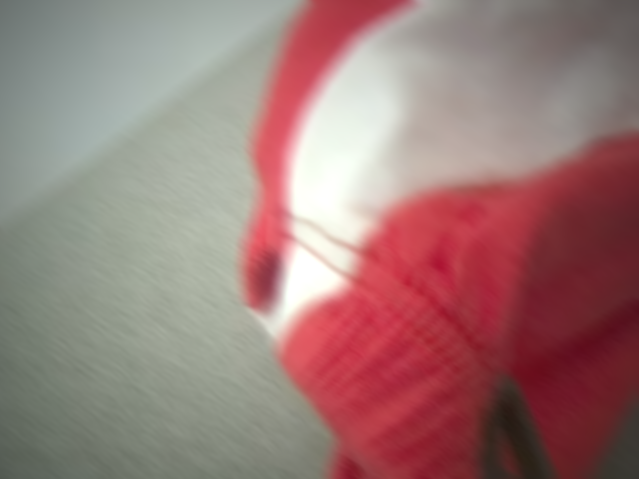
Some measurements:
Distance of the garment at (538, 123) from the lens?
Approximately 127 mm
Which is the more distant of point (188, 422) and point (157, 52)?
Point (157, 52)
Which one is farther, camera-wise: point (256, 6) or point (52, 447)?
Point (256, 6)
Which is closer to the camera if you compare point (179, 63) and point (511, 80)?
Point (511, 80)
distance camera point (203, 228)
Approximately 263 mm
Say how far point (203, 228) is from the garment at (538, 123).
Approximately 159 mm
